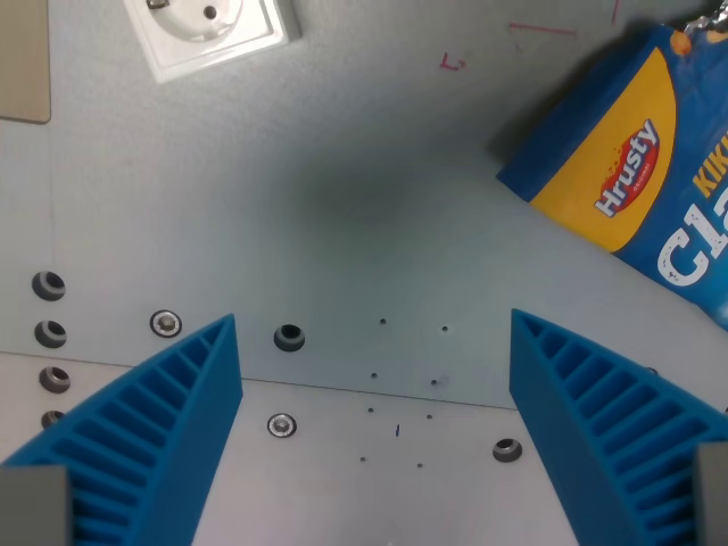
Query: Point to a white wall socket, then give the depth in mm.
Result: 211,29, 322 mm
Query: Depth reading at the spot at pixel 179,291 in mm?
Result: Around 389 mm.
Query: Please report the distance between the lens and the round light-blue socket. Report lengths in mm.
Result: No round light-blue socket visible.
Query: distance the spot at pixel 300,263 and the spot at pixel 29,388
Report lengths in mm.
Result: Around 182 mm.
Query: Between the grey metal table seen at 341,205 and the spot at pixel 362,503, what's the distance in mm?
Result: Around 206 mm.
